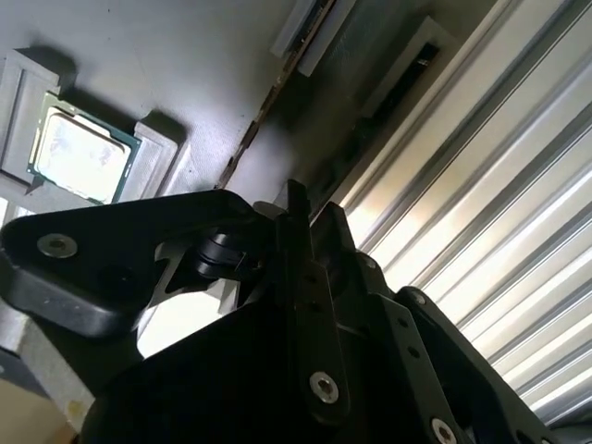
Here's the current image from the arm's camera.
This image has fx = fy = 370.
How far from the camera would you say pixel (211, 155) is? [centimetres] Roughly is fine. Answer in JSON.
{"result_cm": 15}

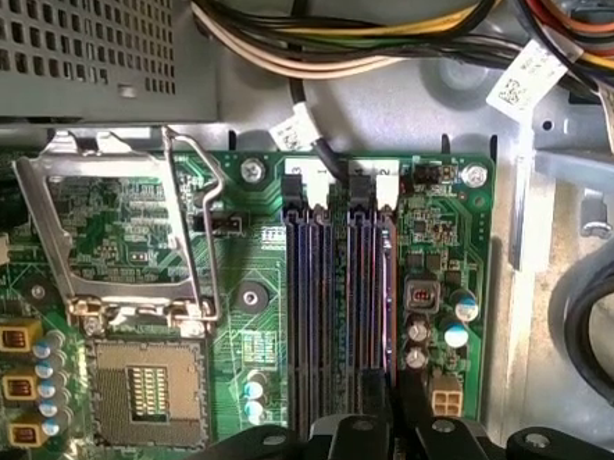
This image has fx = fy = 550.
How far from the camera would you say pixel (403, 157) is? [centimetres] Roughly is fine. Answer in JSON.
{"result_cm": 18}

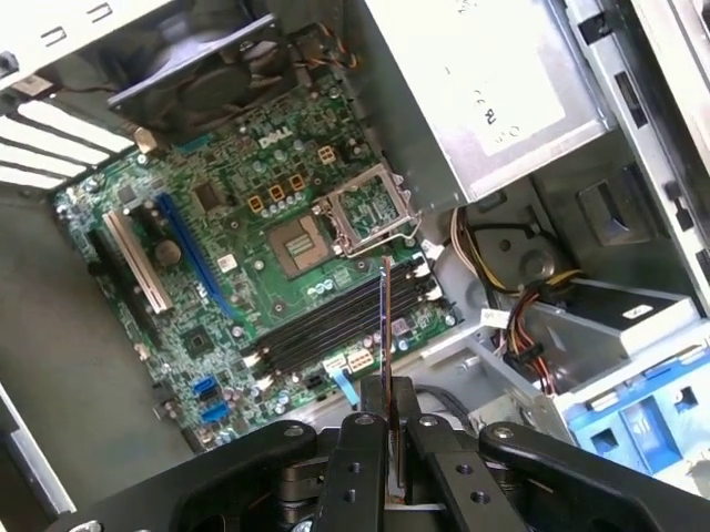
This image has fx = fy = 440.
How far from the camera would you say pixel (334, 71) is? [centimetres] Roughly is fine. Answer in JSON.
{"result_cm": 34}

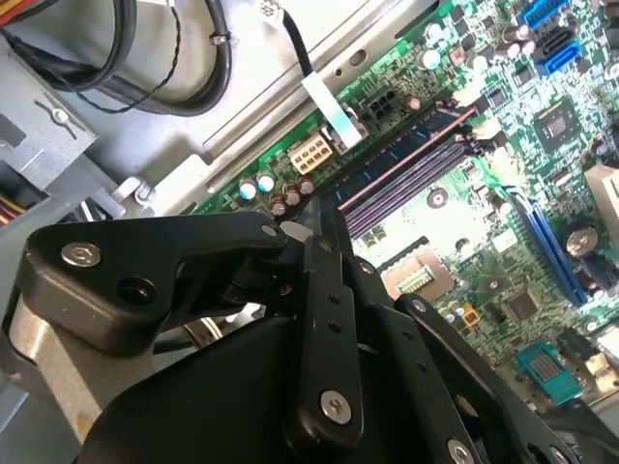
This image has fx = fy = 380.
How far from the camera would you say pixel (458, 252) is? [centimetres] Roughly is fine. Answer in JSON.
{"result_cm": 23}

